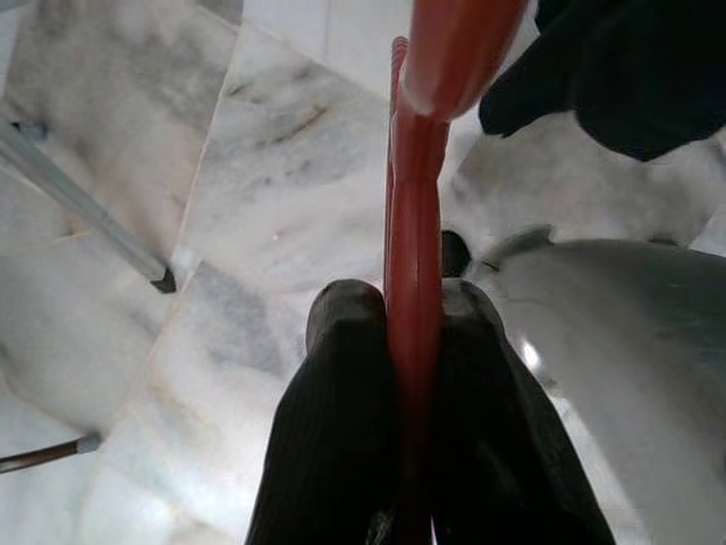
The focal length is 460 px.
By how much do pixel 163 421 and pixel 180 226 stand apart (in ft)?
0.946

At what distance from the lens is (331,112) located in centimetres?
62.4

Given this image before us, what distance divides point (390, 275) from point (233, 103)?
25.04 inches

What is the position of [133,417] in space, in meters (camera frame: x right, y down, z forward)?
(-0.341, 0.225, 0.678)

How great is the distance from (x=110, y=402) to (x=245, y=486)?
236mm

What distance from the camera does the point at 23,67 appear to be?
0.660m

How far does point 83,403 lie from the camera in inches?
26.92

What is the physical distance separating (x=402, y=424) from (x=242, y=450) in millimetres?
674

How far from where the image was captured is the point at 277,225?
2.095 ft

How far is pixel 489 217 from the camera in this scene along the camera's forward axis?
611mm

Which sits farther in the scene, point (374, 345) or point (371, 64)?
point (371, 64)

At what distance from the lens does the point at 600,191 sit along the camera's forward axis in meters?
0.597

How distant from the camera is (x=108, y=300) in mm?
668

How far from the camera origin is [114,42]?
2.125 feet

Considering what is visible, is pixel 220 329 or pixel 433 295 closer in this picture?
pixel 433 295

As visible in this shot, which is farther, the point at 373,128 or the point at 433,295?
the point at 373,128

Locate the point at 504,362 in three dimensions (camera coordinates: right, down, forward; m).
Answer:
(0.020, 0.014, 0.064)
